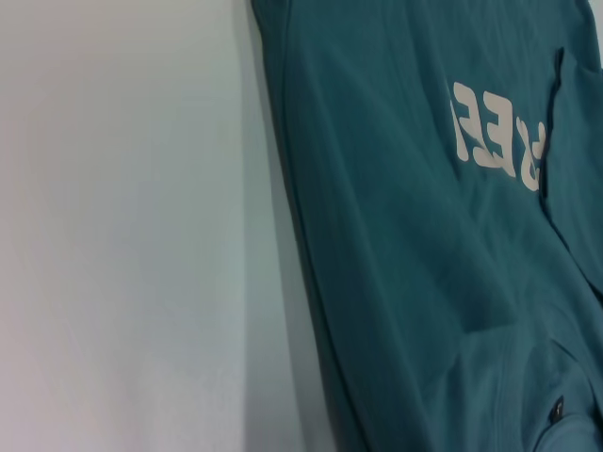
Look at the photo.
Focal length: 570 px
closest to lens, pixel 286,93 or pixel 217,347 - pixel 217,347
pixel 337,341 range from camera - 21.1 cm
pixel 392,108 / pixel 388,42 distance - 3.7 cm
